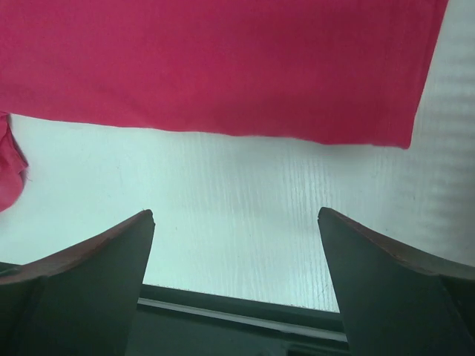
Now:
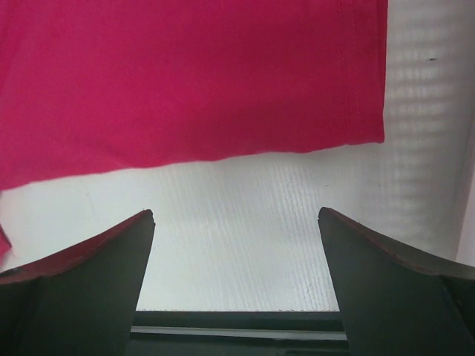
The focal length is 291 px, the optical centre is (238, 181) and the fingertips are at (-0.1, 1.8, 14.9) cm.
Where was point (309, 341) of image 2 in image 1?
[314, 338]
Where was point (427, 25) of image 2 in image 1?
out of view
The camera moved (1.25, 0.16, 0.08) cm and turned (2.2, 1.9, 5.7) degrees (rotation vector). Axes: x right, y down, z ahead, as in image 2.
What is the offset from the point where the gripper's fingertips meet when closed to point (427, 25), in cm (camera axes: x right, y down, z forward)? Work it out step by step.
In image 1: out of view, so can't triangulate
Estimated depth ≈ 16.2 cm
Right of the camera ≈ 10.7 cm
Down from the camera ≈ -8.8 cm
Offset = (right, down, depth) - fingertips = (10.7, -8.8, 16.2) - (-0.1, 1.8, 14.9) = (10.8, -10.6, 1.3) cm
Between the fingers? no
